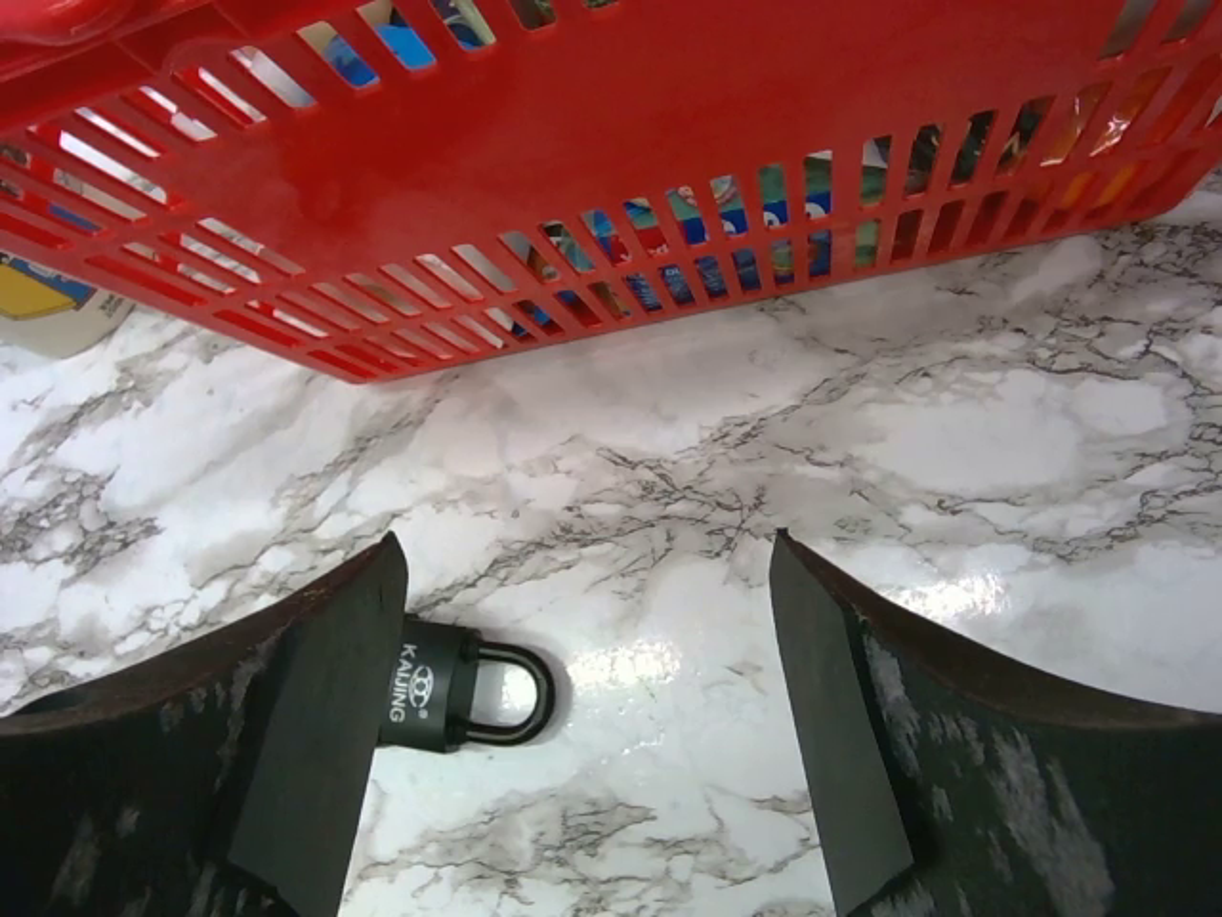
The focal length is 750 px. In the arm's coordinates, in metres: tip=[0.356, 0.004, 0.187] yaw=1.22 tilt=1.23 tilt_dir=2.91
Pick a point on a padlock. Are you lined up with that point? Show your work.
Padlock: at (443, 688)
Spot straight below the gripper: (729, 645)
Error right in the image ≈ -0.116 m
Error up in the image ≈ -0.016 m
Image right, in the arm's axes = (cos(yaw), sin(yaw)) = (cos(1.22), sin(1.22)) = (0.344, 0.939)
Image up, in the arm's axes = (-sin(yaw), cos(yaw)) = (-0.939, 0.344)
Move = error right × image right + error up × image up = -0.116 × (0.344, 0.939) + (-0.016) × (-0.939, 0.344) = (-0.025, -0.114) m
Goal = tip + move = (0.356, 0.004) + (-0.025, -0.114) = (0.331, -0.110) m
Length of the move = √((-0.025)² + (-0.114)²) = 0.117 m
Lined up (within 0.02 m)? 0.117 ≥ 0.02, so no
